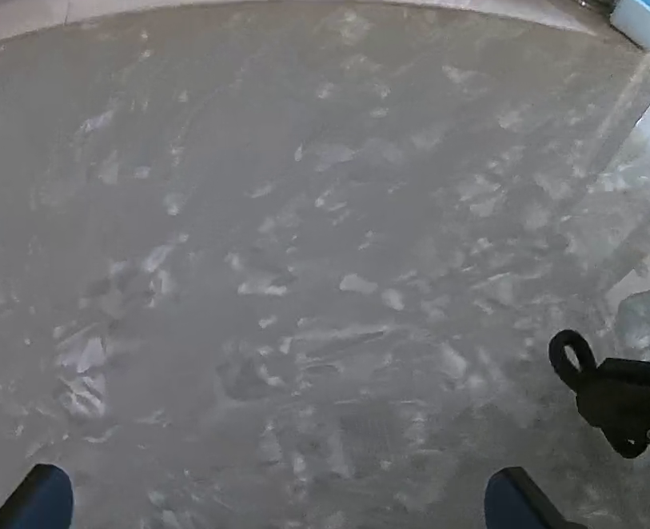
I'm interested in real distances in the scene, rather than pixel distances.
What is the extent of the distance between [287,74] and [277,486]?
200 mm

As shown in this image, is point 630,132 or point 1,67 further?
point 630,132

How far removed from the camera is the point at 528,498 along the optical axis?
9.0cm

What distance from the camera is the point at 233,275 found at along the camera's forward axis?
0.178 m

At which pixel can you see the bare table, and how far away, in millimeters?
[268,187], 202 millimeters

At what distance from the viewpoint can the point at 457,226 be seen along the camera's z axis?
0.682 feet

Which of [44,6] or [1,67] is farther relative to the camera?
[44,6]

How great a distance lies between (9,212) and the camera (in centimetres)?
17.8

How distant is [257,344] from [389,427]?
5.3 cm

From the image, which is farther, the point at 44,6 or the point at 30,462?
the point at 44,6

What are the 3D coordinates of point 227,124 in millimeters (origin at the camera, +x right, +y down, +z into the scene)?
(-44, -66, 219)

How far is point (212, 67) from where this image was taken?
24.2 cm

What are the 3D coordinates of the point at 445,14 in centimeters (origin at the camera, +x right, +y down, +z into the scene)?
(9.0, -18.1, 31.6)

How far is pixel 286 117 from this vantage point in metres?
0.227

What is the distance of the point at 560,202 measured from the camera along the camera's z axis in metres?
0.230

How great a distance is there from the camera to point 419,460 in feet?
0.499

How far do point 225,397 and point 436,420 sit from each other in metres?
0.072

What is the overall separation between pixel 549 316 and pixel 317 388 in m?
0.105
